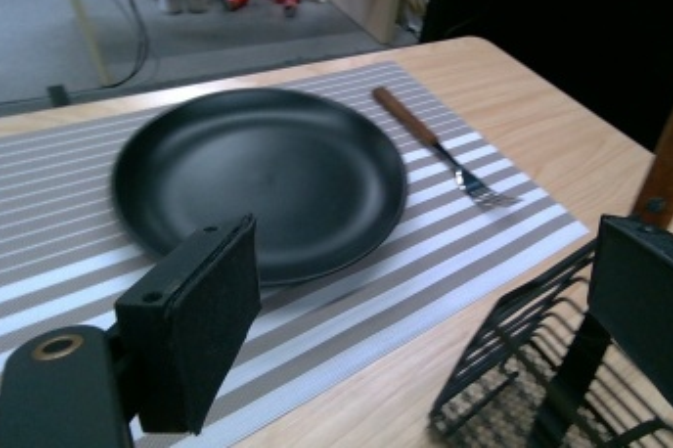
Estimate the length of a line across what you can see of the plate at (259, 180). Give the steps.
Actual size ≈ 20.6 cm
Edges: (128, 141), (395, 222)
Size in pixels = √((395 − 128)² + (222 − 141)²) = 279 px
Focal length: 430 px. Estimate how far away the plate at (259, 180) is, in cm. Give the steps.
Depth = focal length × actual size / size in pixels = 430 × 20.6 / 279 = 31.7 cm
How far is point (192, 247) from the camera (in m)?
0.080
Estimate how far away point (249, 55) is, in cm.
177.8
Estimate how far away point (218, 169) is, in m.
0.335
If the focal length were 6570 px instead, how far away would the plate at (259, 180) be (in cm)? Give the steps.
Depth = focal length × actual size / size in pixels = 6570 × 20.6 / 279 = 485.1 cm
